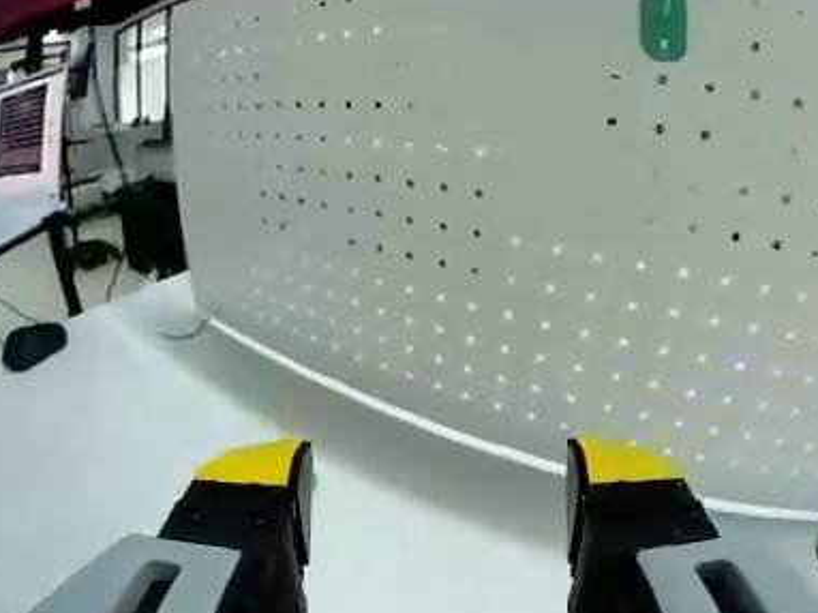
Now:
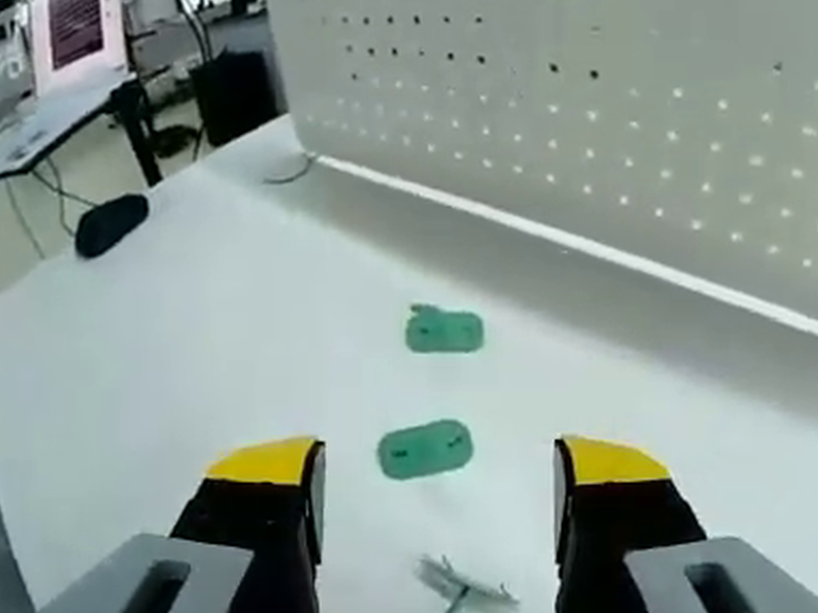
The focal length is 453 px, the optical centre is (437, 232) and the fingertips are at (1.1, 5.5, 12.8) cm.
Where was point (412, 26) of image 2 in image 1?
[300, 212]
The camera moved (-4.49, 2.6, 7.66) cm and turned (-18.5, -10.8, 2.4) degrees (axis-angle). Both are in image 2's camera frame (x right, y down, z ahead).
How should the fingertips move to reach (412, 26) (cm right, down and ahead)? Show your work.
Match in image 1: (300, 212)
Lens distortion: too large to triangulate
Estimated depth ≈ 29.9 cm
Right of the camera ≈ -1.8 cm
Down from the camera ≈ -14.7 cm
Offset = (right, down, depth) - fingertips = (-1.8, -14.7, 29.9) - (1.1, 5.5, 12.8) = (-2.9, -20.2, 17.1) cm
Between the fingers? no
